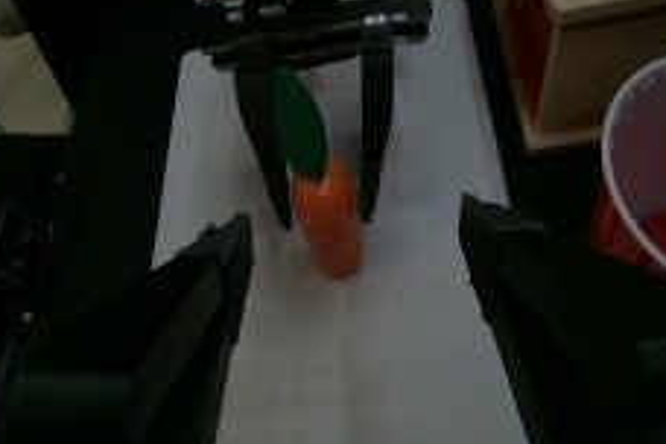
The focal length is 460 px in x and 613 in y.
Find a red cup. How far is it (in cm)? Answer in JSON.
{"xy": [652, 144], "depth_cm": 25.2}
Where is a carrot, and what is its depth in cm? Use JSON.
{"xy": [325, 208], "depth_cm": 27.1}
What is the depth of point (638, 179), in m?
0.267
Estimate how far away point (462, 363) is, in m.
0.284
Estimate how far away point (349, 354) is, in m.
0.300
